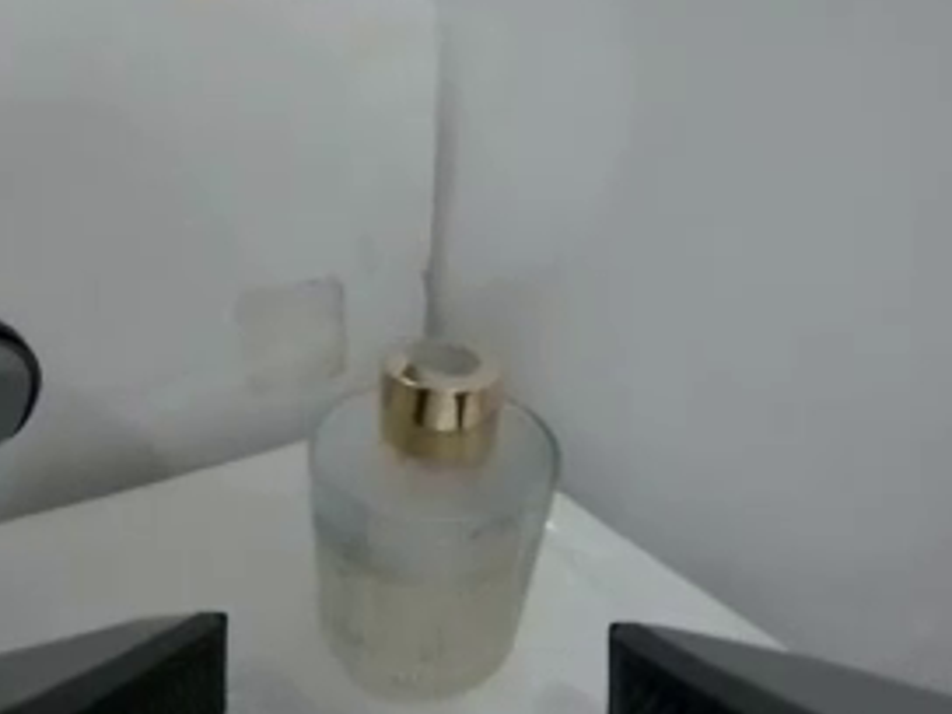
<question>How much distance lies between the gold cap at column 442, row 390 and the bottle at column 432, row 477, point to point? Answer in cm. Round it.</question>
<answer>2</answer>
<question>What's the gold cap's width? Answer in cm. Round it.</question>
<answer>3</answer>
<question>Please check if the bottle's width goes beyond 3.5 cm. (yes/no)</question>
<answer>yes</answer>
